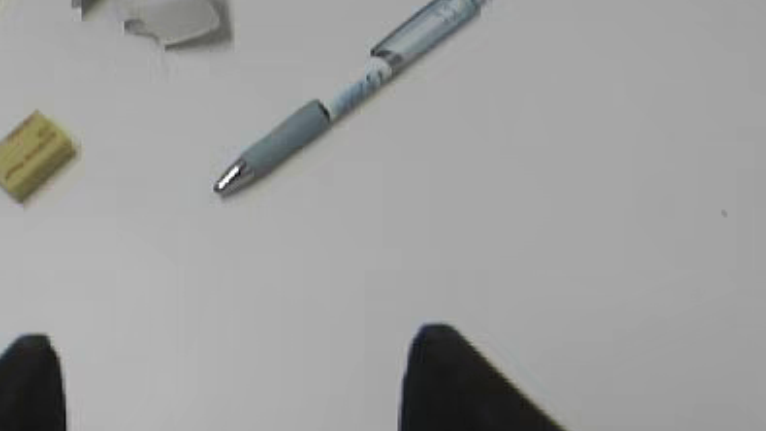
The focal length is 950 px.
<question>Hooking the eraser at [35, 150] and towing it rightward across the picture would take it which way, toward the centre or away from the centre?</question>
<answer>toward the centre</answer>
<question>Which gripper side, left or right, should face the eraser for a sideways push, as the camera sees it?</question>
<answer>left</answer>
